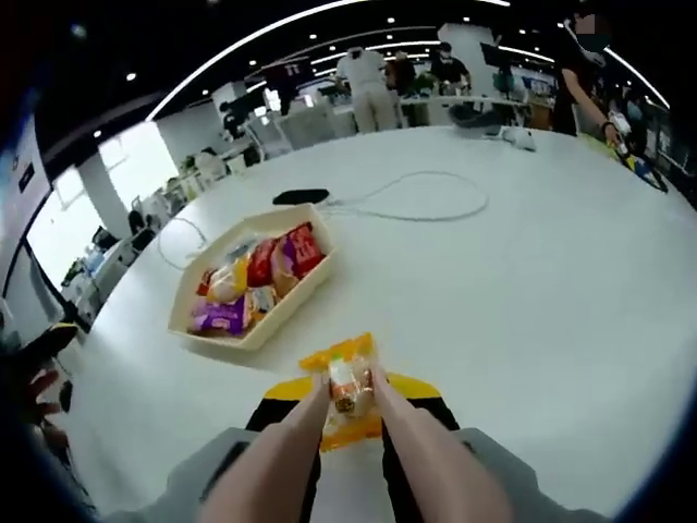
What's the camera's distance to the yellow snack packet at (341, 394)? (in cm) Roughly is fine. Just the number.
10
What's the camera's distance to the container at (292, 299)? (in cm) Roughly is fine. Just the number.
17
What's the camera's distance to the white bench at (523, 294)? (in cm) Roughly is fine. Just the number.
15
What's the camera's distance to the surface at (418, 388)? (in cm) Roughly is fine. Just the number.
9
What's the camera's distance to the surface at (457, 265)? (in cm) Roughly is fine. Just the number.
19
